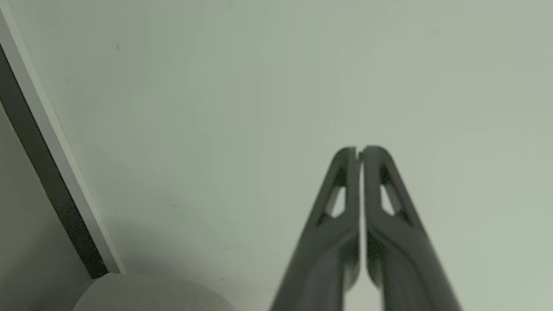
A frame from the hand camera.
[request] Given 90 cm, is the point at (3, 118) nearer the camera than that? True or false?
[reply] True
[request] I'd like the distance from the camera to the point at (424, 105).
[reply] 59.3 cm
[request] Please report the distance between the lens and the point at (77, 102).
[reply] 68.1 cm
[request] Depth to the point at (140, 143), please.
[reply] 71.2 cm
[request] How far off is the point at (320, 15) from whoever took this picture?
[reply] 54.0 cm
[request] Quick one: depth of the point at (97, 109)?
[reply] 68.4 cm
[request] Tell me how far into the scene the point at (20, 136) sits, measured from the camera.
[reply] 72.7 cm
